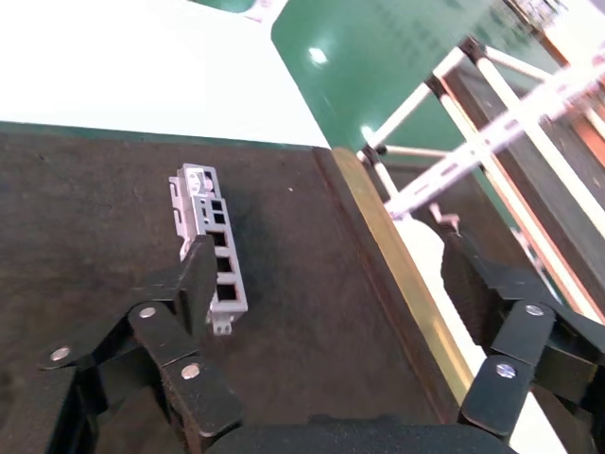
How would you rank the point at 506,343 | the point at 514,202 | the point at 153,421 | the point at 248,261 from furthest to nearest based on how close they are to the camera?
the point at 514,202 → the point at 248,261 → the point at 153,421 → the point at 506,343

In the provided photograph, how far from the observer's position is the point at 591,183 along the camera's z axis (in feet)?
3.53

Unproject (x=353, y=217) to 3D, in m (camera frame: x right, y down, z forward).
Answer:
(0.051, -0.010, 0.412)

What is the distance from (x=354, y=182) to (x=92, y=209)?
0.27 meters

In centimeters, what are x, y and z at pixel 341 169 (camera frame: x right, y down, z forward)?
(4.2, -6.2, 44.5)

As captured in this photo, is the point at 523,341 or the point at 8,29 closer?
the point at 523,341

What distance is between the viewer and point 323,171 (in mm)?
433

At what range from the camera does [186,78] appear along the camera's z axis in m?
0.44

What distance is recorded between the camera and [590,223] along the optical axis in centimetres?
87.3

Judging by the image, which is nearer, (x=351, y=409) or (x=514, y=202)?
(x=351, y=409)

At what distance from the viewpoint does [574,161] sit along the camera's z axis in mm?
1105

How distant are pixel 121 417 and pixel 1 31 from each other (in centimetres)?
30.8

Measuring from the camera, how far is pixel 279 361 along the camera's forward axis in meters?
0.30

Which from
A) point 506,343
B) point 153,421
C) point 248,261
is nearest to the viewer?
point 506,343

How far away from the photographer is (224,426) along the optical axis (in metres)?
0.07

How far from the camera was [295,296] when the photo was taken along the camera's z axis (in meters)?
0.34

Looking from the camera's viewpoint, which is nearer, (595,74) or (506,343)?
(506,343)

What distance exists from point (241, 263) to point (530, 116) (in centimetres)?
34.8

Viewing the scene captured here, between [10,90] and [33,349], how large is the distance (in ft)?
0.64

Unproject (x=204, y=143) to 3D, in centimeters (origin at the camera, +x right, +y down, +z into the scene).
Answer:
(-8.8, -7.6, 37.2)

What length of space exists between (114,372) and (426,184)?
501 millimetres

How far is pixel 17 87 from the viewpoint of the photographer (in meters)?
0.30

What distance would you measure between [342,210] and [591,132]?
1.34 metres
